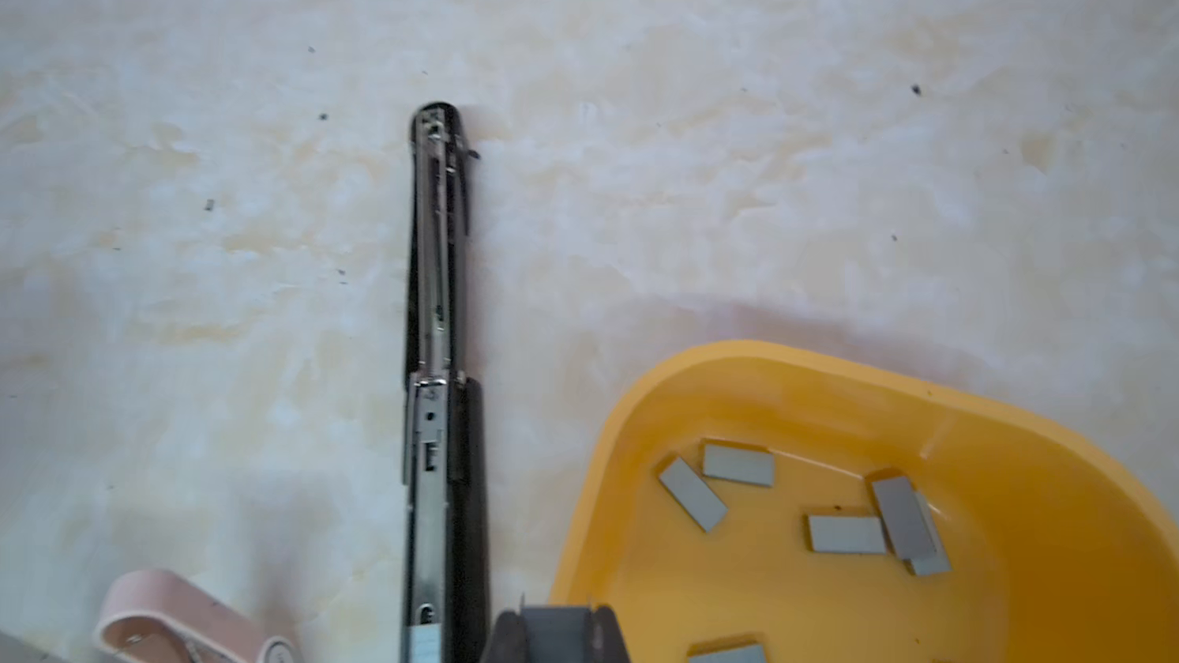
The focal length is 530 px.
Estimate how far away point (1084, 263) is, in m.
0.235
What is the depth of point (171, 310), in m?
0.288
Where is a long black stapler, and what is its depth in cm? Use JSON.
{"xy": [441, 438], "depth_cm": 21.3}
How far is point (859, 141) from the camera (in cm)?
27.0
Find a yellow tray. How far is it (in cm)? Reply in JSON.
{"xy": [624, 438], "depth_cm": 17.4}
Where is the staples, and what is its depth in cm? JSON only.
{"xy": [847, 535], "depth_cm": 20.1}
